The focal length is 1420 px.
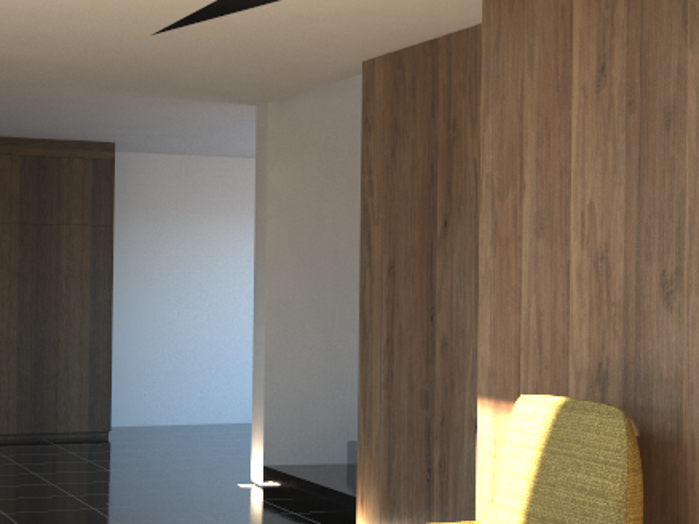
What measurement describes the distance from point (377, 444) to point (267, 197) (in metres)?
2.67

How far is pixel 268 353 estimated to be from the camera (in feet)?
32.5

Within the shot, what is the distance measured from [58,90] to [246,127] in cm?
240

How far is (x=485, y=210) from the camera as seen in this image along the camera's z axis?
519 cm

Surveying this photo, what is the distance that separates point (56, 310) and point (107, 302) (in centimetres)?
48

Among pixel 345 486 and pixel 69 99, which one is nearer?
pixel 345 486

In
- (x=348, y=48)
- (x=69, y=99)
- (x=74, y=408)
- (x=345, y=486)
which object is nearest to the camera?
(x=348, y=48)

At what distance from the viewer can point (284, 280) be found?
9934mm

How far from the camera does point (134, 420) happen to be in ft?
45.5

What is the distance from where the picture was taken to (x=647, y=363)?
14.1 ft

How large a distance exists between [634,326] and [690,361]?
0.28 meters

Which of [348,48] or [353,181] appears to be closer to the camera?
[348,48]

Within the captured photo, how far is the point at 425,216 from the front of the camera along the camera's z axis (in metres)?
7.33

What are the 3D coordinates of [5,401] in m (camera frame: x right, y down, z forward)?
(-3.05, 1.24, 12.44)

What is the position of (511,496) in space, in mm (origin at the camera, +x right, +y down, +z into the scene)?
(498, 722, 4386)

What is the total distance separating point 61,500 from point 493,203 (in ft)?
16.3

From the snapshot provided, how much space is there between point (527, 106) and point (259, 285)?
5254mm

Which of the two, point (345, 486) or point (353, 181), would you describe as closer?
point (345, 486)

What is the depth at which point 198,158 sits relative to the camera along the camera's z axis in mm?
14155

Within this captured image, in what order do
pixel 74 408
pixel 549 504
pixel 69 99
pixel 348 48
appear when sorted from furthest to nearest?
1. pixel 74 408
2. pixel 69 99
3. pixel 348 48
4. pixel 549 504

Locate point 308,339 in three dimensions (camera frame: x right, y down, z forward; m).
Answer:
(-0.29, 0.55, 9.98)

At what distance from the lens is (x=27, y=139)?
12543 mm

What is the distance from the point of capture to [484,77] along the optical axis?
5.22m
